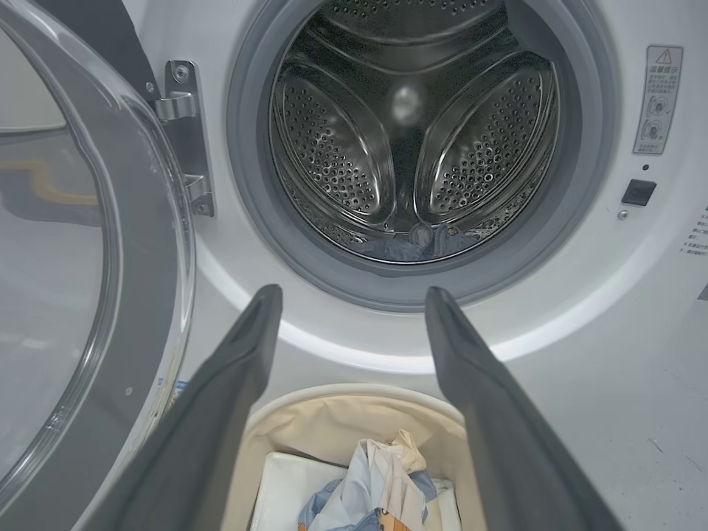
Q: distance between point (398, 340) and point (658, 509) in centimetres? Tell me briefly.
My estimate is 52.2 cm.

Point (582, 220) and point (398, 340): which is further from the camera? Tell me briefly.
Point (398, 340) lies farther out.

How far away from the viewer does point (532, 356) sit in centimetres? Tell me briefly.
That's 39.0 cm.

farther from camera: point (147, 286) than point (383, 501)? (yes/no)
No

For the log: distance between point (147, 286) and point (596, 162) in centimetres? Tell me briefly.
Approximately 35.6 cm.

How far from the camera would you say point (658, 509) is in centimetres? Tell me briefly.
It's about 52.7 cm away.

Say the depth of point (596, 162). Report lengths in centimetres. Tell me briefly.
29.0 cm from the camera.

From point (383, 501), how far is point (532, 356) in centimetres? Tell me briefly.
It's about 21.8 cm.

